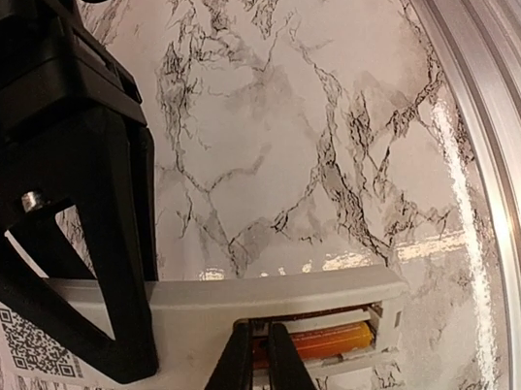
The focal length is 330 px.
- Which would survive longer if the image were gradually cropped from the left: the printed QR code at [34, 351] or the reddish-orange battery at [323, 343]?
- the reddish-orange battery
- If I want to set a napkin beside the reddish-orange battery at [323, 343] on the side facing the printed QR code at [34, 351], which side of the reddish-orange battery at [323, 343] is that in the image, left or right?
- left
